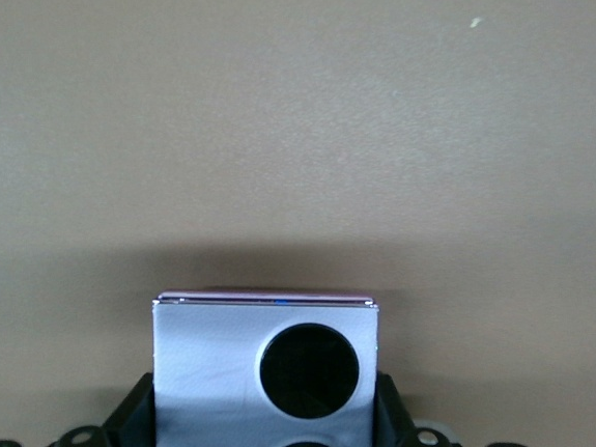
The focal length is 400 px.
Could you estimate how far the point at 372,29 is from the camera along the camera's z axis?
0.465ft

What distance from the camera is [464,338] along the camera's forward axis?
0.145 meters

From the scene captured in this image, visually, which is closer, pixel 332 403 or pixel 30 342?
pixel 332 403

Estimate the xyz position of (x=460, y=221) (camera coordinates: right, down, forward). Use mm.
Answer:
(58, -1, 144)

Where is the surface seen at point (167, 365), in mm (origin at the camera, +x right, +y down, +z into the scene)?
(-41, 45, 125)

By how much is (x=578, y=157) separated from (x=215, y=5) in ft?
0.455

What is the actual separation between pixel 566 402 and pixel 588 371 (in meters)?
0.014

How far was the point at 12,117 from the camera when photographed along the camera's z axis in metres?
0.145

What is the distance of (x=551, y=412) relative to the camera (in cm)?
14.5

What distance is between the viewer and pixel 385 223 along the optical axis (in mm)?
144

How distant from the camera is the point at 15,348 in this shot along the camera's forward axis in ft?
0.487

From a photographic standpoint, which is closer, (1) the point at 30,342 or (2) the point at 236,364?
(2) the point at 236,364

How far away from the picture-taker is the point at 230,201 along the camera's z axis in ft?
0.476

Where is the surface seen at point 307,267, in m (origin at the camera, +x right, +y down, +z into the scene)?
(0.003, 0.016, 0.145)

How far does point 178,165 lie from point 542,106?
130 mm

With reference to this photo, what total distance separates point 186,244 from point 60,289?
51 millimetres

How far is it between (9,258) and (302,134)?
4.65 inches

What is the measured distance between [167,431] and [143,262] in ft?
0.191

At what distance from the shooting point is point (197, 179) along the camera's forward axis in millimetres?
145

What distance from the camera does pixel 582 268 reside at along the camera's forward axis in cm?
14.4
